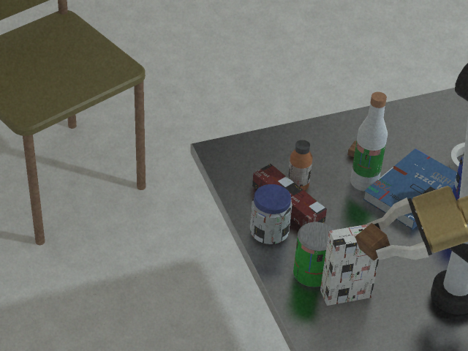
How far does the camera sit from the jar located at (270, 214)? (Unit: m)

2.07

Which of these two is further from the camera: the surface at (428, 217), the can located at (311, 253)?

can located at (311, 253)

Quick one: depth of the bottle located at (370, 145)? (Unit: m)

2.16

